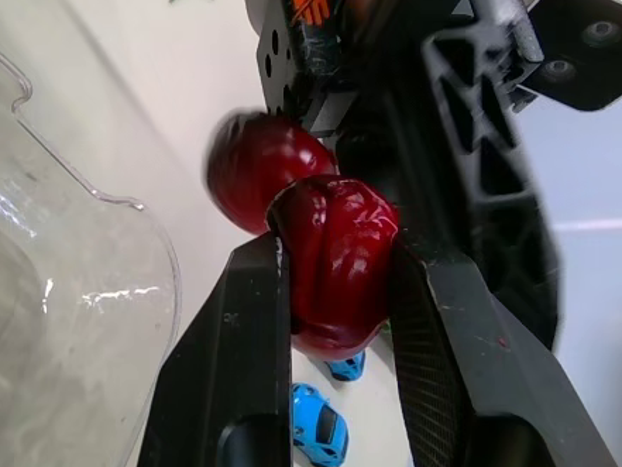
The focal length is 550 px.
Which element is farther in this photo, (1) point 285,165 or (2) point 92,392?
(2) point 92,392

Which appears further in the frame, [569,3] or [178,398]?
[569,3]

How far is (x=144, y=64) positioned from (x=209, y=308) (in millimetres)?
285

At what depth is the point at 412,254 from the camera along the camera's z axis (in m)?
0.08

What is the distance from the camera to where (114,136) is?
0.30 m

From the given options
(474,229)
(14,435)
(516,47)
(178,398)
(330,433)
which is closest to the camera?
(178,398)

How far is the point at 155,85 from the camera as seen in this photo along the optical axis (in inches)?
12.92

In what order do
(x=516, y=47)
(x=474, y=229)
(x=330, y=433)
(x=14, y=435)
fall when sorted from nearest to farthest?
1. (x=474, y=229)
2. (x=516, y=47)
3. (x=14, y=435)
4. (x=330, y=433)

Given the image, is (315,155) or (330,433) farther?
(330,433)

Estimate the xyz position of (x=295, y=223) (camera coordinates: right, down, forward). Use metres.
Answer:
(-0.003, -0.002, 0.091)

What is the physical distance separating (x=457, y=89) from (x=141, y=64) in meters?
0.26

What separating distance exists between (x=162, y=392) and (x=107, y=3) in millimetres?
295

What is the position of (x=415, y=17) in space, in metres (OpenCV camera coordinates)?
(0.019, -0.040, 0.102)

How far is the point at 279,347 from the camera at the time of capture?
6.6 cm

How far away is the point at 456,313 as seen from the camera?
2.73 inches

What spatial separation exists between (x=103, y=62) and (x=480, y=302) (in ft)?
0.92

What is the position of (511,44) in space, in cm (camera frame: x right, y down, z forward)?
(4.4, -4.1, 12.0)

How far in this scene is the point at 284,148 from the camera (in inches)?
4.29

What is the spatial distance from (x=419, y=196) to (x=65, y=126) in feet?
0.73

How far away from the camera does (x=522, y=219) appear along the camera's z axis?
0.318 feet

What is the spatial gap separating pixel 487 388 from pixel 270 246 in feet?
0.13

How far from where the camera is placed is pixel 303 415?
1.412ft

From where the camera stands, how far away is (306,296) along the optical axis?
89mm
